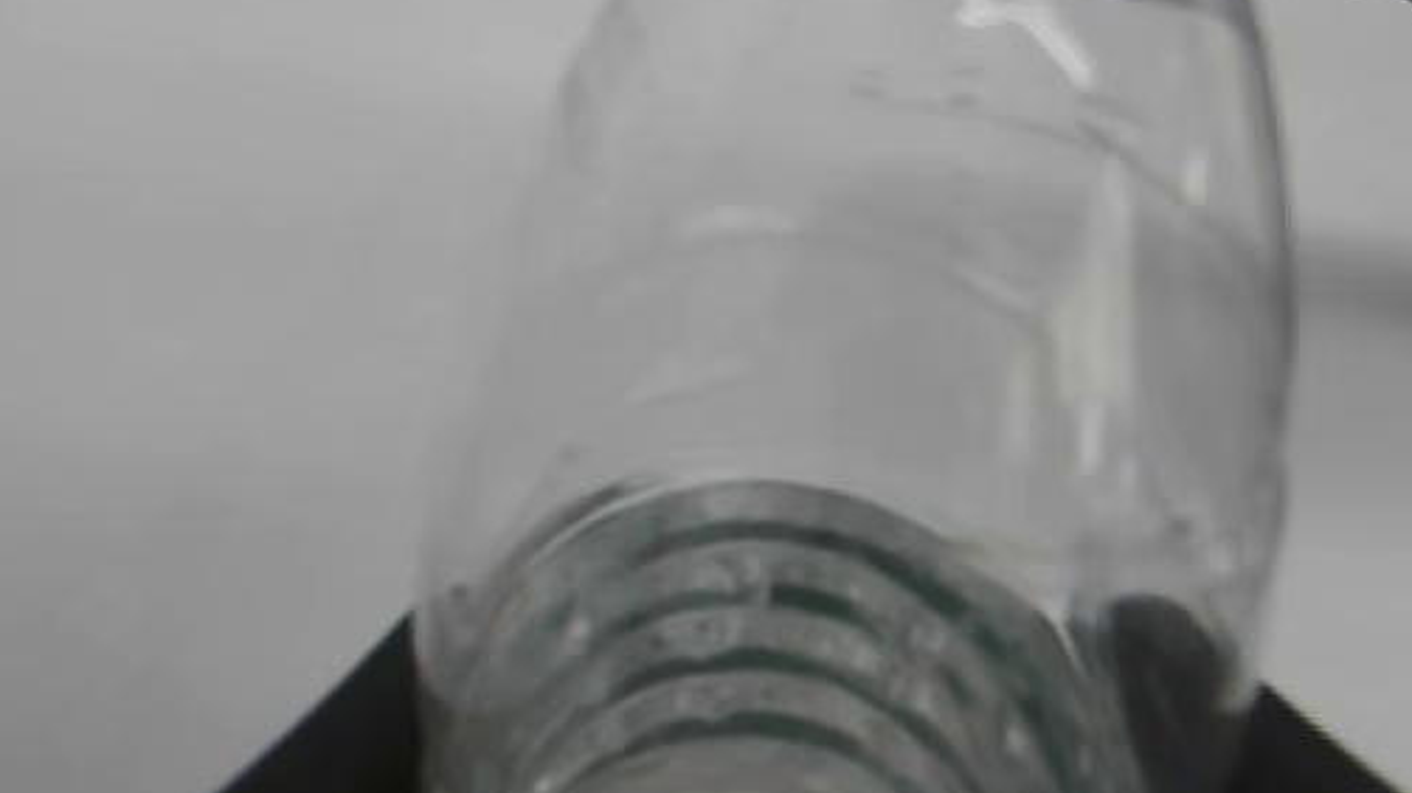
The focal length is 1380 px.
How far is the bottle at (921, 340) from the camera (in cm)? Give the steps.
True span ~ 19.8 cm
Endpoints: (500, 330), (1291, 350)
Apparent span = sqrt((1291 - 500)**2 + (350 - 330)**2) = 791 px
Distance = focal length * true span / apparent span = 1380 * 19.8 / 791 = 34.5 cm
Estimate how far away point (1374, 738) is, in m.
0.239
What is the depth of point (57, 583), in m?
0.235
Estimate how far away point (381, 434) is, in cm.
28.2
